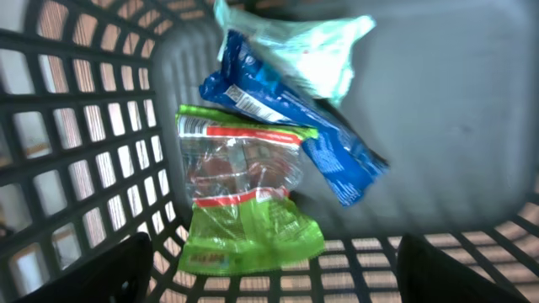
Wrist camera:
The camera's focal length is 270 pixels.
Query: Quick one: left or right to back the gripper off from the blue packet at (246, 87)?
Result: right
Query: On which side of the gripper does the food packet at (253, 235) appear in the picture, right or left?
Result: left
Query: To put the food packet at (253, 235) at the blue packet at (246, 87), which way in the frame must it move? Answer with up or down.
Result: up
